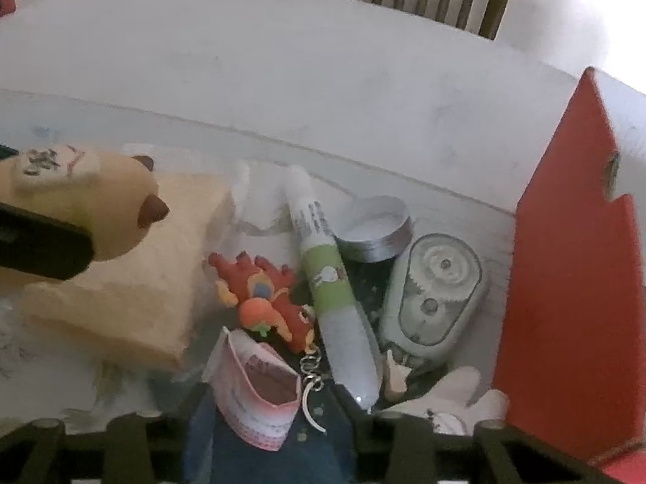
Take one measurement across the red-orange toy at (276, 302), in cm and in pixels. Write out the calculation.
True span: about 4.8 cm
Endpoints: (218, 274), (314, 320)
Span in the image = sqrt((314 - 218)^2 + (320 - 274)^2) = 106 px
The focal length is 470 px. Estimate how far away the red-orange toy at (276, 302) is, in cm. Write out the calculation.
Distance = focal length * true span / span in the image = 470 * 4.8 / 106 = 21.3 cm
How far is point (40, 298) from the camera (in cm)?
19.2
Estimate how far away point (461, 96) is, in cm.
35.2
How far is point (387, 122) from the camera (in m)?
0.32
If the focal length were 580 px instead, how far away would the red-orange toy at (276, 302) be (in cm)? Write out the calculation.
Distance = focal length * true span / span in the image = 580 * 4.8 / 106 = 26.3 cm
